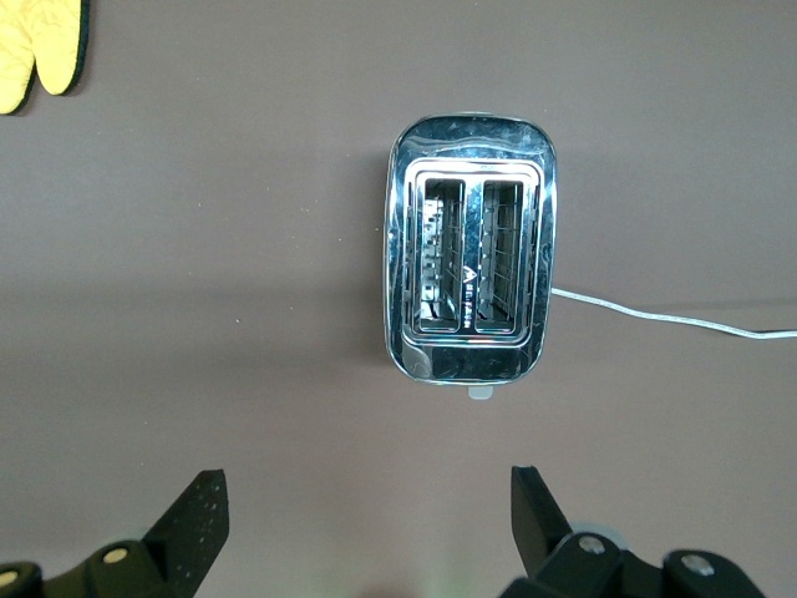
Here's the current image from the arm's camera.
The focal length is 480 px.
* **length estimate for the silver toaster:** 24.5 cm
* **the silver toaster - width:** 15.7 cm
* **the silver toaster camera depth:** 44.3 cm
